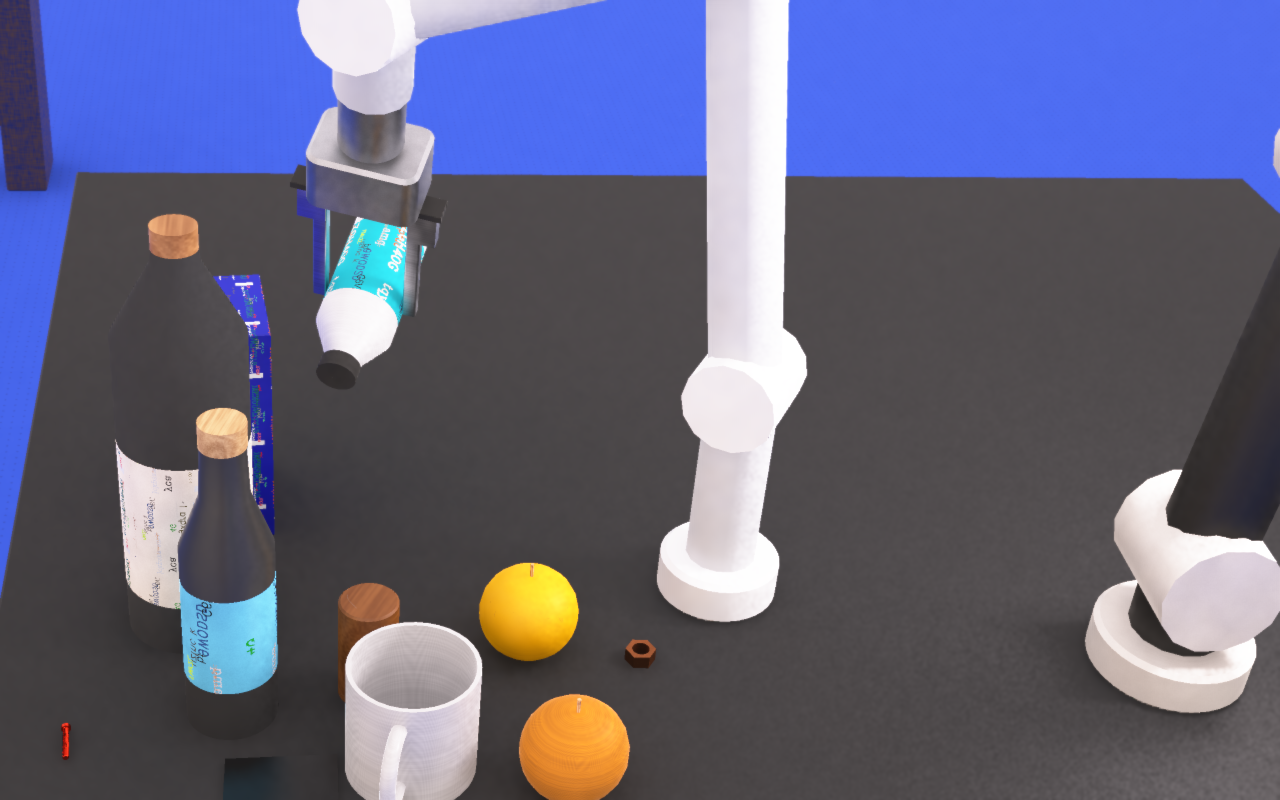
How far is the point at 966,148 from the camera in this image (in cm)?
437.0

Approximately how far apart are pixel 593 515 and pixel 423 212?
303 mm

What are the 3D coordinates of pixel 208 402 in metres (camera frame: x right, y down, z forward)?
(-0.276, 0.002, 1.126)

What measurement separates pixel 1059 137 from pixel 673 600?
3437 mm

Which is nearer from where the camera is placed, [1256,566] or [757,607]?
[1256,566]

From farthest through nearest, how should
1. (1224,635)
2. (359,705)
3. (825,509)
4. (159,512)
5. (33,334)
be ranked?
(33,334) → (825,509) → (1224,635) → (159,512) → (359,705)

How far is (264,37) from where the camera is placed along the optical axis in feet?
14.93

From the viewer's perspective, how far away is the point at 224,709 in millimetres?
1146

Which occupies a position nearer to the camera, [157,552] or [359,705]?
[359,705]

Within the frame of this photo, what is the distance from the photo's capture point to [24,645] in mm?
1219

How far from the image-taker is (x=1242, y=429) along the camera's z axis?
3.877 ft

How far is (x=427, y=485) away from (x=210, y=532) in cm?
35.4

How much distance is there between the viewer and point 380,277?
1.32m

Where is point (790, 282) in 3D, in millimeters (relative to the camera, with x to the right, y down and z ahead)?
(152, -119, 1778)

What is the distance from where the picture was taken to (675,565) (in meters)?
1.31

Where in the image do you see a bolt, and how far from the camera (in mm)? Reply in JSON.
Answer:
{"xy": [65, 731], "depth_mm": 1146}

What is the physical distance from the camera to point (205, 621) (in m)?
1.11

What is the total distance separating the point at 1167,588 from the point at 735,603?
1.003 feet
